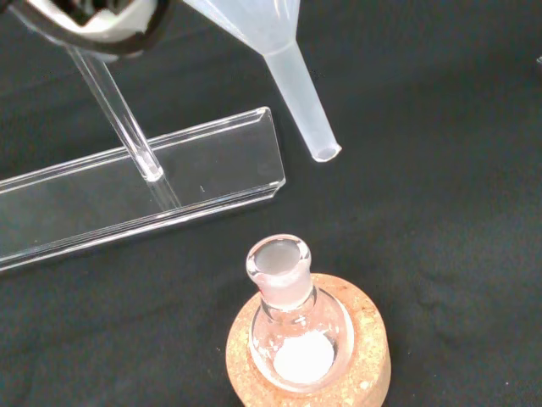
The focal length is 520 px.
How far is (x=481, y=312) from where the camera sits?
0.895 feet

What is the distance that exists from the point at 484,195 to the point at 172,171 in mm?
228

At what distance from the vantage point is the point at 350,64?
18.11 inches

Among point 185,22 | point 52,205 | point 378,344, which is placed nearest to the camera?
point 378,344

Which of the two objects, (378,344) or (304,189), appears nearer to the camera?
(378,344)

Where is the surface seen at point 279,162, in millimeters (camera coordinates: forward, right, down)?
(387, 5, -32)

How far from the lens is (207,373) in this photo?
0.938 feet

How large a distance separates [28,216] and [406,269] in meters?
0.295

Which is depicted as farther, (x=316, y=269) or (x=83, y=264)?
(x=83, y=264)

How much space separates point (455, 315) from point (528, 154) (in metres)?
0.132

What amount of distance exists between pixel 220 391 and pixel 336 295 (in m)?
0.081

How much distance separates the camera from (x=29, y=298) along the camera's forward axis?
1.170ft

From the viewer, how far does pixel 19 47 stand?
65.8 cm

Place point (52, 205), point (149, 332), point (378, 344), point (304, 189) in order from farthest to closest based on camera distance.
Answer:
1. point (52, 205)
2. point (304, 189)
3. point (149, 332)
4. point (378, 344)

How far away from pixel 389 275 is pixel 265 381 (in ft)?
0.320

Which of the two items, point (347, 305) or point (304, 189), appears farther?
point (304, 189)

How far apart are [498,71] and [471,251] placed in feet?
0.583

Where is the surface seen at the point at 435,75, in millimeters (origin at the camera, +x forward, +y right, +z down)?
(420, 131, -104)

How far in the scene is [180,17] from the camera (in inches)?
24.04

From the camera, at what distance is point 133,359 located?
0.303 metres

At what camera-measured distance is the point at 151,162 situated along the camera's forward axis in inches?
15.33

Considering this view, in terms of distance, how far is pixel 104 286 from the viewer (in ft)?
1.140

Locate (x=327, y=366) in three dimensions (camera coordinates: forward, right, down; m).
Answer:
(0.240, 0.025, 0.075)
